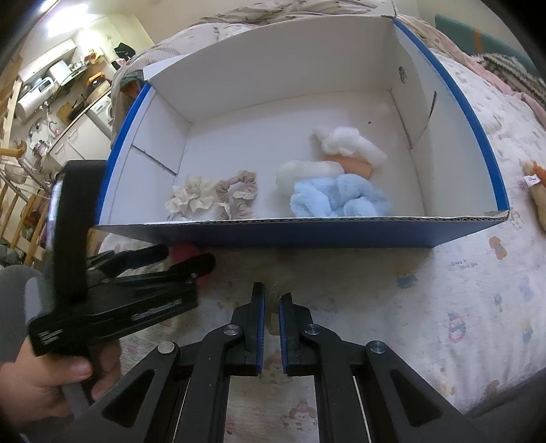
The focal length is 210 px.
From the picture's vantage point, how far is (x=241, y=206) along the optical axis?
22.1 centimetres

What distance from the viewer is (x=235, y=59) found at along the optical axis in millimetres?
191

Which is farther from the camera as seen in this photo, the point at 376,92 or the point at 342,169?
the point at 376,92

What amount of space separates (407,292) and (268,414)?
0.519 feet

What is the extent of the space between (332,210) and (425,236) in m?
0.08

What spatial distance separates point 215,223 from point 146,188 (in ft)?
0.66

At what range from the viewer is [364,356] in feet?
0.21

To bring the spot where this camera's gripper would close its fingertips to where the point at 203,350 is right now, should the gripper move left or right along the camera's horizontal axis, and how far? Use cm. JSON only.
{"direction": "left", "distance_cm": 2.5}

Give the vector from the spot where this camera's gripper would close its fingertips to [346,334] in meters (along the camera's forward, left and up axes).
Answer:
(0.022, -0.060, -0.044)

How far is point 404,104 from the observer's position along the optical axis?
0.18 metres

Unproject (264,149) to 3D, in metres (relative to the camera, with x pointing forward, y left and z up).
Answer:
(0.247, 0.009, 0.108)

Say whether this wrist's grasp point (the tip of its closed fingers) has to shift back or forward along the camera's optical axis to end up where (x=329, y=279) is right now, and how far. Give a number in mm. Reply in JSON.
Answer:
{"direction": "forward", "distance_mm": 49}

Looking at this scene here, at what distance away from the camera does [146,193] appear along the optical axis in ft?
0.79

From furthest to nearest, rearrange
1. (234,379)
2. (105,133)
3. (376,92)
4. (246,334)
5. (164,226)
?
(105,133) > (376,92) > (234,379) > (164,226) > (246,334)

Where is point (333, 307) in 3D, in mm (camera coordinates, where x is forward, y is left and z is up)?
(166, -53, -61)

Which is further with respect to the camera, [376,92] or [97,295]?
[376,92]

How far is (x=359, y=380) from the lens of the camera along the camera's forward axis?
61 mm

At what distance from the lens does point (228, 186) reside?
9.07 inches

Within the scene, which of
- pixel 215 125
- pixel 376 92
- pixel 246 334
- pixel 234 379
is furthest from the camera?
pixel 215 125

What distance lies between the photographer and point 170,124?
0.881 ft

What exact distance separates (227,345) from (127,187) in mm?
233

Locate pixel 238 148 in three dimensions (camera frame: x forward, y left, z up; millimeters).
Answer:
(262, 44, 117)

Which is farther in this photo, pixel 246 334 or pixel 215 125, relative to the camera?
pixel 215 125

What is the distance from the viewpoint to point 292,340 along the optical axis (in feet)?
0.25

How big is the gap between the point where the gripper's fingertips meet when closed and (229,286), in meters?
0.09

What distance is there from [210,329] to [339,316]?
122 millimetres

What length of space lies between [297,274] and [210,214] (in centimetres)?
13.1
